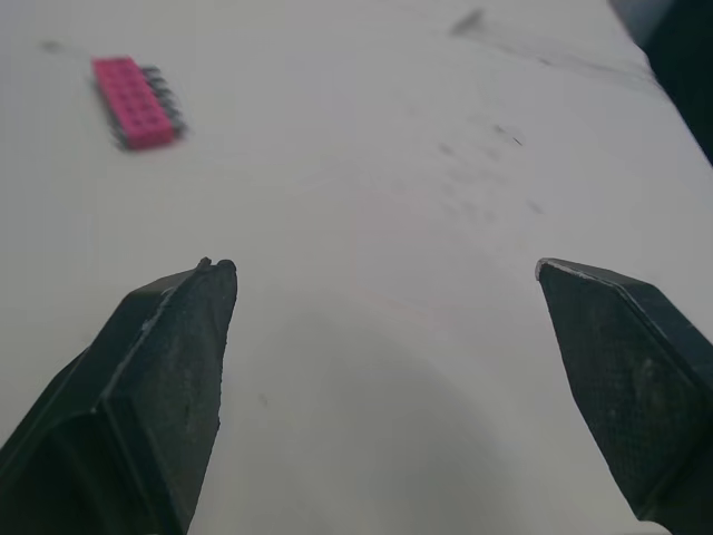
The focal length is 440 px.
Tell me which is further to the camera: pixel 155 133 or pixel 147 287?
pixel 155 133

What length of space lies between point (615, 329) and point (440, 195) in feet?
0.42

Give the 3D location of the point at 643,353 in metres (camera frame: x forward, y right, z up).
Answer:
(0.065, 0.042, -0.012)

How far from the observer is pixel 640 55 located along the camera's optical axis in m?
0.39

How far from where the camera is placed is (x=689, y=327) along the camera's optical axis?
6.3 cm

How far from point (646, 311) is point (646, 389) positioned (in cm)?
1.1

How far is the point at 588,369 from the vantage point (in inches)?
3.13

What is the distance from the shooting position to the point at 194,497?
0.07 meters

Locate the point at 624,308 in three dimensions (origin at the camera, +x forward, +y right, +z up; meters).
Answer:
(0.068, 0.042, -0.006)

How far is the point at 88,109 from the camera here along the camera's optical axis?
17.4 cm

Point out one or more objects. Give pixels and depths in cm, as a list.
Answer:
- bit holder (135, 103): 17.9 cm

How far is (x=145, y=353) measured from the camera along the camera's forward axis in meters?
0.06

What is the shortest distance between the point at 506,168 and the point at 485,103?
6.7cm

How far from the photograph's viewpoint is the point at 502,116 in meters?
0.25

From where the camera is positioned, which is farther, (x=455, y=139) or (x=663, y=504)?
(x=455, y=139)

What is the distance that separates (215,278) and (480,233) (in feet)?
0.40

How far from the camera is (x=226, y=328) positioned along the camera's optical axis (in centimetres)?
9.2

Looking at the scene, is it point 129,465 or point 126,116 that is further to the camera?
point 126,116
